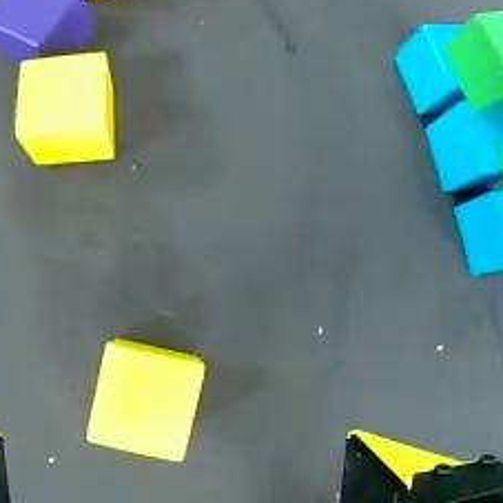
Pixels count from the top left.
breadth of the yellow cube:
2.9 cm.
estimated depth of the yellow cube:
13.0 cm.
